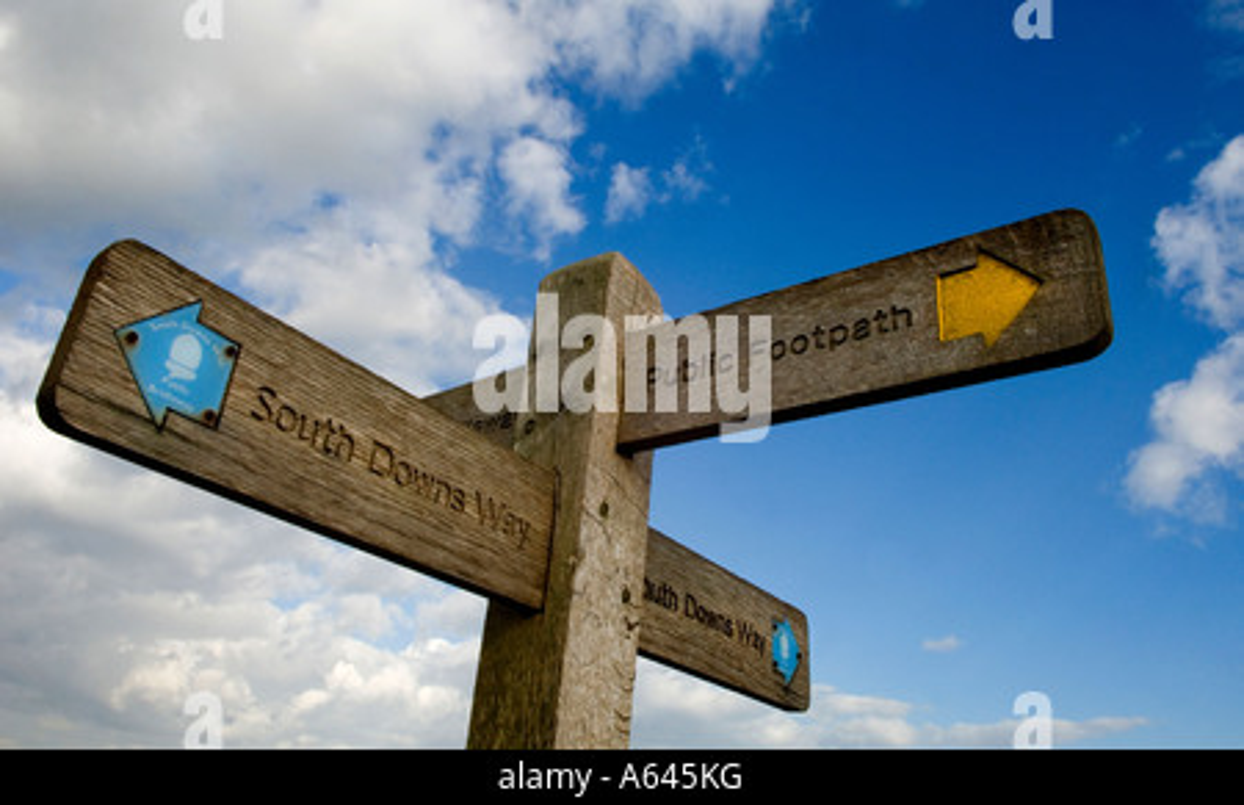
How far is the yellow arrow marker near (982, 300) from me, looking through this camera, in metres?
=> Somewhere near 0.820 m.
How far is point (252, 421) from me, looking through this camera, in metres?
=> Somewhere near 0.719 m.
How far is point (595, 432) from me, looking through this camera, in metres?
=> Somewhere near 0.925 m.
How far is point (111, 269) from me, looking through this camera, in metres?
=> Somewhere near 0.666 m.
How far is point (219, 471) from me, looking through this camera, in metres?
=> Somewhere near 0.691 m.
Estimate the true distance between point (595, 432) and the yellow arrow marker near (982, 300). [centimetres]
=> 34.1 cm or so.
